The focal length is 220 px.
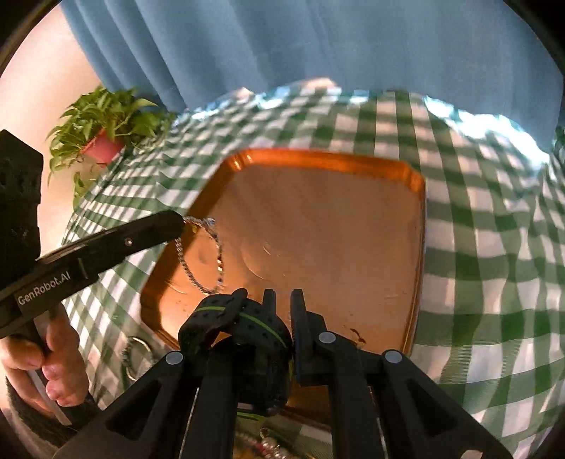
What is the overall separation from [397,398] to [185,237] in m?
0.247

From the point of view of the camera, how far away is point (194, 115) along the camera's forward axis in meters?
0.496

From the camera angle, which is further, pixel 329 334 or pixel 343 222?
pixel 343 222

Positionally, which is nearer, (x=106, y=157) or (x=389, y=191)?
(x=389, y=191)

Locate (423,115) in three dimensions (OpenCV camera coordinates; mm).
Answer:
(220, -192, 242)

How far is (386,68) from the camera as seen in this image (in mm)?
237

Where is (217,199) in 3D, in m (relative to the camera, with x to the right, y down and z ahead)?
(-0.081, -0.051, 0.264)

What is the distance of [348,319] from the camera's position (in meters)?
0.149

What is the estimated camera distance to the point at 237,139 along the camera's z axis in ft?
1.091

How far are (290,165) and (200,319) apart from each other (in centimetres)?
22.5

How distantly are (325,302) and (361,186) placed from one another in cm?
12.7

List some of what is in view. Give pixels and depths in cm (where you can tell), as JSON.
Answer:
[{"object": "shallow copper-coloured metal tray", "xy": [420, 198], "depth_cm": 17.8}, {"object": "pink pot", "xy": [102, 141]}, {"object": "thin silver link chain", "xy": [198, 254]}]

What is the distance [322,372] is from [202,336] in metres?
0.047

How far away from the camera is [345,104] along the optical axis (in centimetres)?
31.0

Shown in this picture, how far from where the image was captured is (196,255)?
0.223 metres

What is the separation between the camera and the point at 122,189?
406 millimetres

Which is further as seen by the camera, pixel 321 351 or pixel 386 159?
pixel 386 159

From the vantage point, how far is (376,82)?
0.269m
